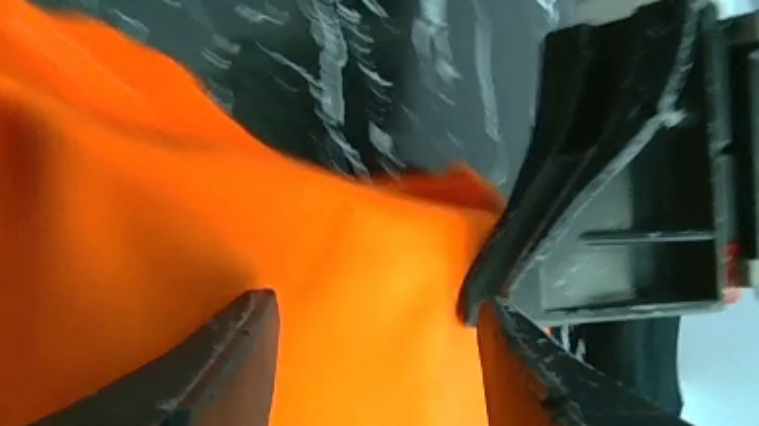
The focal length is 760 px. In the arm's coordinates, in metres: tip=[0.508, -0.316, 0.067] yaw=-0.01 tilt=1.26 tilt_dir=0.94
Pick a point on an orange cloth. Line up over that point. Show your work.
Orange cloth: pixel (28, 203)
Going straight down, the gripper lands at: (287, 312)
Error right in the image ≈ -0.060 m
Error up in the image ≈ 0.020 m
Image right, in the arm's axes = (cos(yaw), sin(yaw)) = (cos(-0.01), sin(-0.01)) = (1.000, -0.010)
Image up, in the arm's axes = (-sin(yaw), cos(yaw)) = (0.010, 1.000)
Move = error right · image right + error up · image up = -0.060 · (1.000, -0.010) + 0.020 · (0.010, 1.000) = (-0.060, 0.021) m
Goal = tip + move = (0.508, -0.316) + (-0.060, 0.021) = (0.448, -0.295) m
Distance to move = √((-0.060)² + 0.021²) = 0.064 m
Lined up before moving (within 0.02 m)? 0.064 ≥ 0.02, so no
